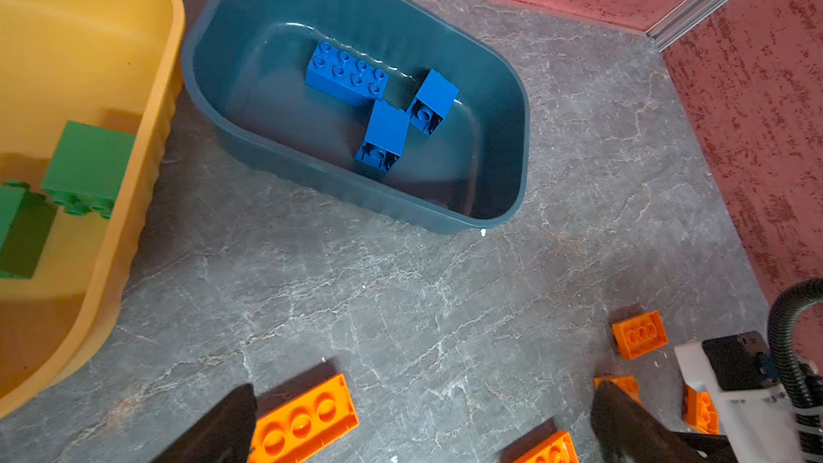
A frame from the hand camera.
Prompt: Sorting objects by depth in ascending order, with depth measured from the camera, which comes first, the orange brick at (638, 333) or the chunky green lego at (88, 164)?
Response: the chunky green lego

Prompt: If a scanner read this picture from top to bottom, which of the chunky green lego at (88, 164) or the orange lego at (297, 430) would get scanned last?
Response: the orange lego

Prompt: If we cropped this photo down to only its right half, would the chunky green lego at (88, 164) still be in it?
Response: no

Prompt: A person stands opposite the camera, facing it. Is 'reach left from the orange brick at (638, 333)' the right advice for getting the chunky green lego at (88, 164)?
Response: no

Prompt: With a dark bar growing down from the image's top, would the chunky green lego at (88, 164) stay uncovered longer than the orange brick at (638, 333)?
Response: no

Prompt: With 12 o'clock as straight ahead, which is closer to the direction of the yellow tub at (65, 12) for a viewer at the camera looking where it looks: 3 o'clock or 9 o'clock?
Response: 9 o'clock

